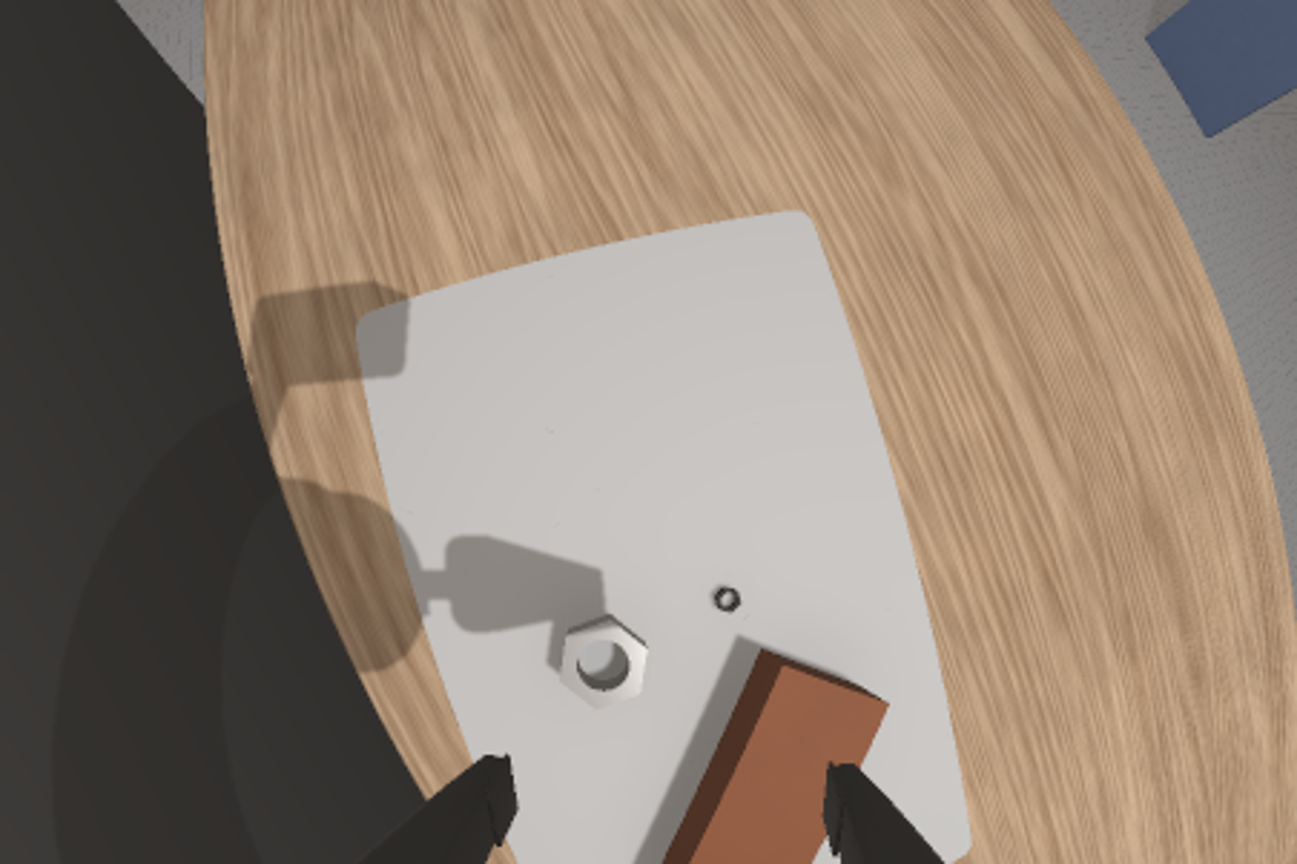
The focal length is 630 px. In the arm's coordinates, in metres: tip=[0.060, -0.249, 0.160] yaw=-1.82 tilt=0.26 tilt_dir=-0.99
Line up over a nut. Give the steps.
Nut: pixel (604, 687)
Where the gripper would land: (635, 668)
Error right in the picture ≈ -0.012 m
Error up in the picture ≈ -0.009 m
Picture right, in the arm's axes = (cos(yaw), sin(yaw)) = (cos(-1.82), sin(-1.82)) = (-0.247, -0.969)
Picture up, in the arm's axes = (-sin(yaw), cos(yaw)) = (0.969, -0.247)
Move = error right × picture right + error up × picture up = -0.012 × (-0.247, -0.969) + (-0.009) × (0.969, -0.247) = (-0.006, 0.014) m
Target = tip + move = (0.060, -0.249) + (-0.006, 0.014) = (0.054, -0.235) m
Distance to move = √((-0.006)² + 0.014²) = 0.015 m
Already lined up (within 0.02 m)? 0.015 < 0.02, so yes
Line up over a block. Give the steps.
Block: pixel (764, 796)
Where the gripper would land: (635, 668)
Error right in the picture ≈ 0.049 m
Error up in the picture ≈ -0.051 m
Picture right, in the arm's axes = (cos(yaw), sin(yaw)) = (cos(-1.82), sin(-1.82)) = (-0.247, -0.969)
Picture up, in the arm's axes = (-sin(yaw), cos(yaw)) = (0.969, -0.247)
Move = error right × picture right + error up × picture up = 0.049 × (-0.247, -0.969) + (-0.051) × (0.969, -0.247) = (-0.062, -0.035) m
Target = tip + move = (0.060, -0.249) + (-0.062, -0.035) = (-0.002, -0.284) m
Distance to move = √((-0.062)² + (-0.035)²) = 0.071 m
Already lined up (within 0.02 m)? 0.071 ≥ 0.02, so no
